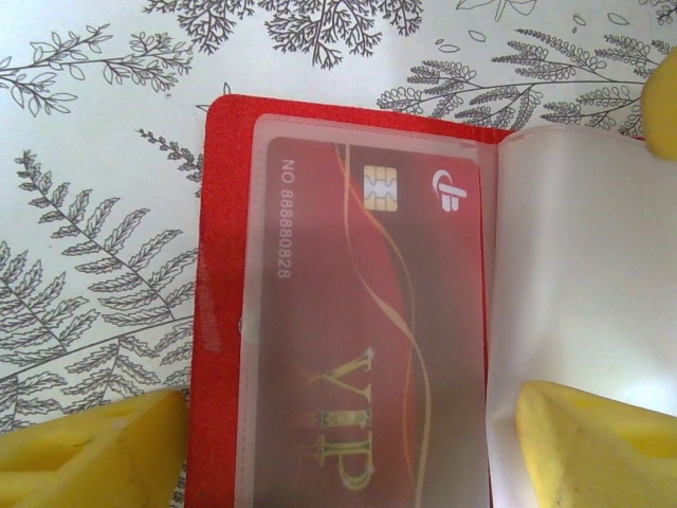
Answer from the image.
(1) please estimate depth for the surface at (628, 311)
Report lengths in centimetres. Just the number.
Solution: 10
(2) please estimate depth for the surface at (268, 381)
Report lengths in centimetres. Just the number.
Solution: 9
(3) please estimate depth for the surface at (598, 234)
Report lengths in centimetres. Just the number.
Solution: 10
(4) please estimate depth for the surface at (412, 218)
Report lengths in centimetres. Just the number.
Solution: 10
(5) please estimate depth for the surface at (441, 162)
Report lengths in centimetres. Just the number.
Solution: 11
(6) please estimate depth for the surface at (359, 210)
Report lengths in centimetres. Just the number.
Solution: 10
